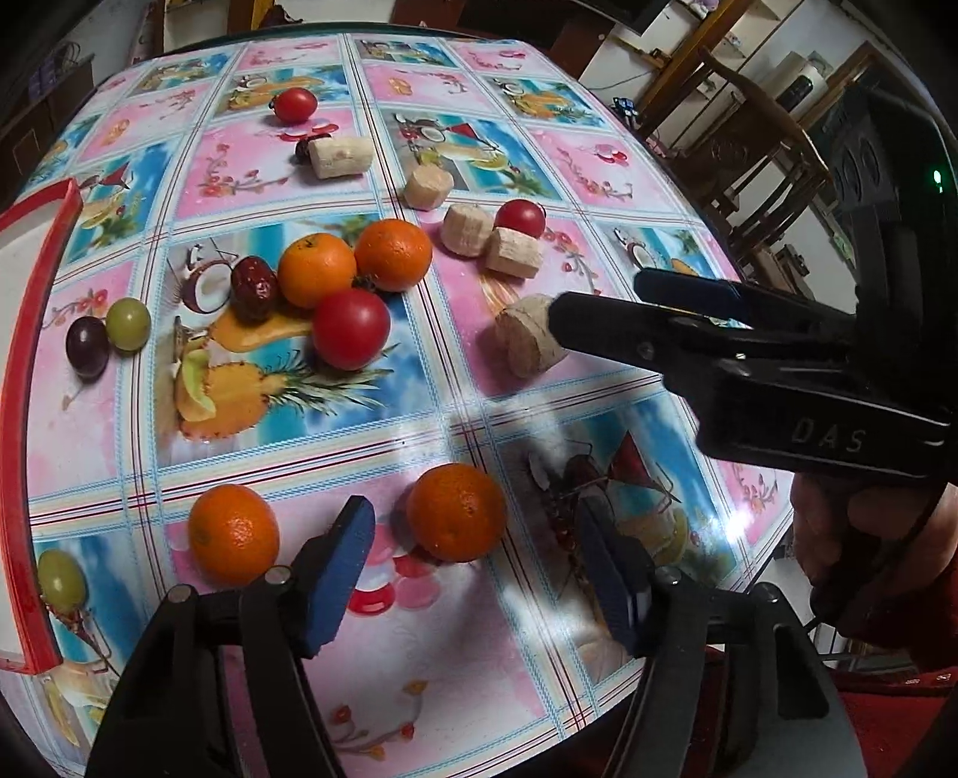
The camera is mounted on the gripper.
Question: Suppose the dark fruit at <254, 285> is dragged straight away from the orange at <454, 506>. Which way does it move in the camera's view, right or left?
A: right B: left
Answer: B

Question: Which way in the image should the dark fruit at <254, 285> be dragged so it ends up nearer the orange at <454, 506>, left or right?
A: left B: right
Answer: B

